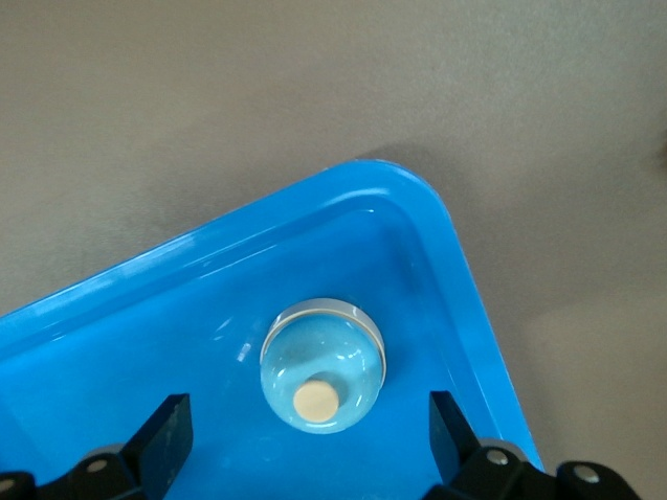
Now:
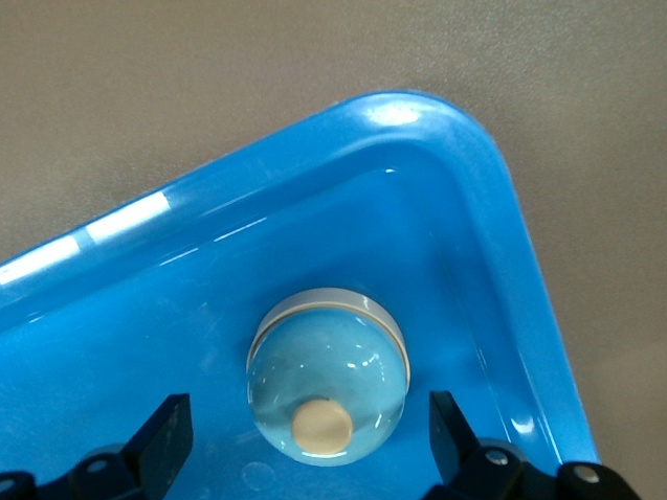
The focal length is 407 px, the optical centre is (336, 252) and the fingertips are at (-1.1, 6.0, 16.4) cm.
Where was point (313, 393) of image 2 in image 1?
[310, 377]
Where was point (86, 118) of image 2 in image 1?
[142, 170]
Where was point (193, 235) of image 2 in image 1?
[216, 262]
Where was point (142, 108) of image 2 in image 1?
[183, 162]
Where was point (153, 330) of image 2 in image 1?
[184, 332]
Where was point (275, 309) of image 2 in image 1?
[282, 314]
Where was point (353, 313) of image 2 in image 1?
[341, 317]
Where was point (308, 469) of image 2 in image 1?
[308, 437]
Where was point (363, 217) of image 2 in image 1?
[349, 244]
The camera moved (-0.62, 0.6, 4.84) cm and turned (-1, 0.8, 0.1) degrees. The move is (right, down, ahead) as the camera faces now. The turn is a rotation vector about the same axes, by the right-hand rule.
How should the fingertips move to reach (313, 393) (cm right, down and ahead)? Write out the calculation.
Match in image 1: (310, 377)
Lens distortion: small
With the camera's turn undone = (310, 377) rotated by (1, -0.8, -0.1) degrees = (305, 369)
Shift in y = 369 - 393 = -24 px
Pixels from centre = 369 - 252 = 117 px
Depth = (focal length * move down - pixels from centre * move ahead) / shift = (407 * 0.6 - 117 * 4.84) / (-24) = (244.2 - 566.28) / (-24) = -322.08 / (-24) = 13.4 cm
Right of the camera = (x - centre x) * depth / focal length = (313 - 336) * 13.4 / 407 = -0.8 cm
Down from the camera = (y - centre y) * depth / focal length = (393 - 252) * 13.4 / 407 = 4.6 cm
From the fingertips = (right, down, depth) - fingertips = (-0.8, 4.6, 13.4) - (-1.1, 6.0, 16.4) = (0.3, -1.4, -3.0) cm
Between the fingers? maybe
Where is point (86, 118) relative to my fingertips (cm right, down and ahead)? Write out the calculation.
Match in image 1: (142, 170)
Lens distortion: small
With the camera's turn undone = (142, 170) rotated by (1, -0.8, -0.1) degrees = (134, 162)
Shift in x = 134 - 86 = 48 px
Pixels from centre = 134 - 336 = -202 px
Depth = (focal length * move right - pixels from centre * move ahead) / shift = (407 * (-0.62) - (-202) * 4.84) / 48 = (-252.34 - (-977.68)) / 48 = 725.34 / 48 = 15.1 cm
Right of the camera = (x - centre x) * depth / focal length = (86 - 336) * 15.1 / 407 = -9.3 cm
Down from the camera = (y - centre y) * depth / focal length = (118 - 252) * 15.1 / 407 = -5.0 cm
From the fingertips = (right, down, depth) - fingertips = (-9.3, -5.0, 15.1) - (-1.1, 6.0, 16.4) = (-8.2, -11.0, -1.3) cm
Between the fingers? no
